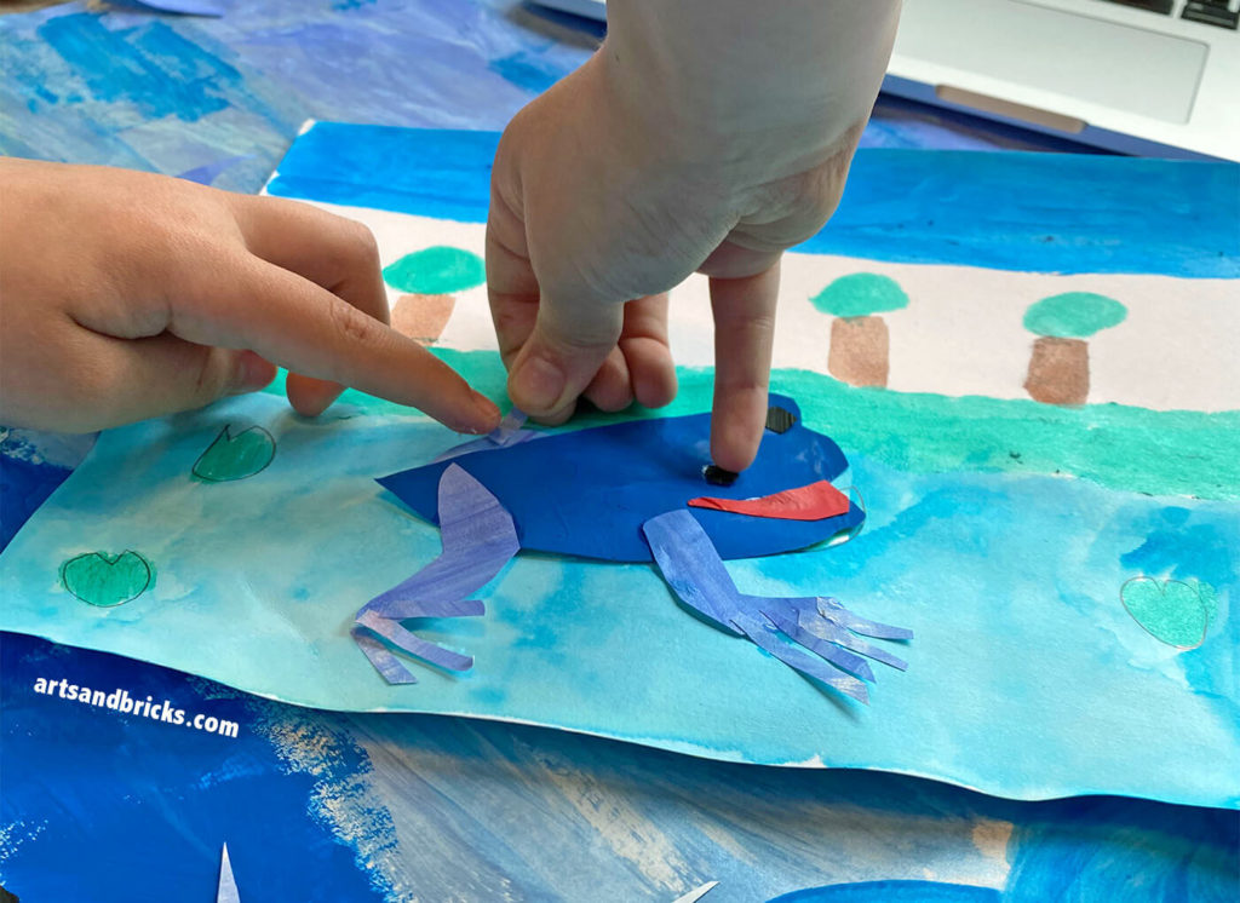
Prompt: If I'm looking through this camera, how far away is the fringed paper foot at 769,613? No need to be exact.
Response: roughly 395mm

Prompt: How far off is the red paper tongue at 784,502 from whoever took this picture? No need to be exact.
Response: roughly 424mm

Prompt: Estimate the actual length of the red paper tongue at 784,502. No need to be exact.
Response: roughly 45mm

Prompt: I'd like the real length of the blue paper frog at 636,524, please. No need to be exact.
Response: roughly 134mm

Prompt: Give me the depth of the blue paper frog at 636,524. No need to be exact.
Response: roughly 413mm

